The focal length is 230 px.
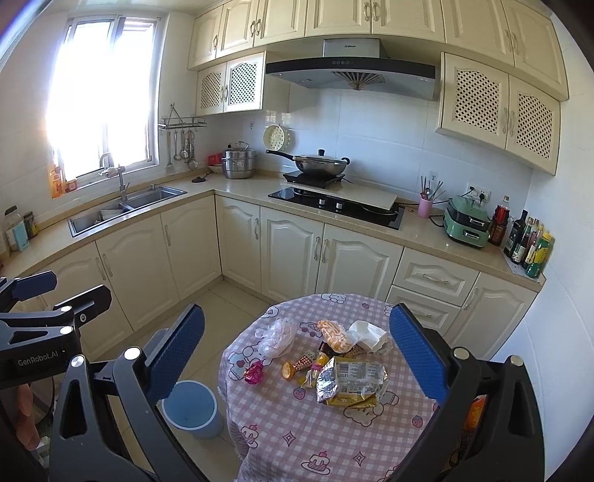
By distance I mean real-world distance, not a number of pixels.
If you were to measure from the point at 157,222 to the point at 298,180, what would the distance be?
2.799ft

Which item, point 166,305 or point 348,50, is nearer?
point 348,50

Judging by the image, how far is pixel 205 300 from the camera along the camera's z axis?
1.59m

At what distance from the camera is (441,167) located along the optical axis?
117.6 cm

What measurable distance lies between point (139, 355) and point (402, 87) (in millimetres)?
1413

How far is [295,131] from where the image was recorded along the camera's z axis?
1.59 metres

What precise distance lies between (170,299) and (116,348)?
533mm

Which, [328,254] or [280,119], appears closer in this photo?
[328,254]

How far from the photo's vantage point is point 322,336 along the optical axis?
0.56 meters

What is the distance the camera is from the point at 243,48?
3.528 feet

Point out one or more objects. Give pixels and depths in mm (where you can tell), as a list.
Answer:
- orange snack packet (336, 335): 502 mm
- crumpled clear bag (276, 337)
- round worktop (297, 426): 337 mm
- blue bin (193, 408): 803 mm
- white tissue (367, 335): 507 mm
- small pink wrapper (254, 373): 417 mm

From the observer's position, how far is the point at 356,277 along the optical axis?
3.765 feet

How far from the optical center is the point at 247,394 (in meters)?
0.40

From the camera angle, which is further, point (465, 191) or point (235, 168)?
point (235, 168)

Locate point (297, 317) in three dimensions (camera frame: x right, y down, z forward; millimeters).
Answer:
(3, 213, 618)

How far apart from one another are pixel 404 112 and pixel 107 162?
206.5cm

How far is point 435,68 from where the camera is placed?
618 millimetres

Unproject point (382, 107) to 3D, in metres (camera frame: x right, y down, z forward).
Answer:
(0.551, -0.859, 1.219)
